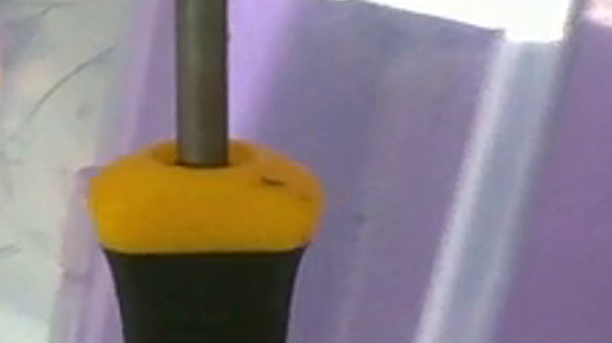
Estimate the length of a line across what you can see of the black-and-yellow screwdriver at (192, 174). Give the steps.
True size ≈ 1.6 cm
Opposite edges: (102, 174), (308, 174)
Size in pixels = 308 - 102 = 206 px
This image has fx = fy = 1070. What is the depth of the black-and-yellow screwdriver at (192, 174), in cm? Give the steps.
Distance from the camera = focal length · true size / size in pixels = 1070 · 1.6 / 206 = 8.3 cm
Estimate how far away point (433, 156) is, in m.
0.191
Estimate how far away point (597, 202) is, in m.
0.175
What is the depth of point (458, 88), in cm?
18.6
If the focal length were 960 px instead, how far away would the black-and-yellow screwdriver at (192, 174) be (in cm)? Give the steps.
Distance from the camera = focal length · true size / size in pixels = 960 · 1.6 / 206 = 7.5 cm
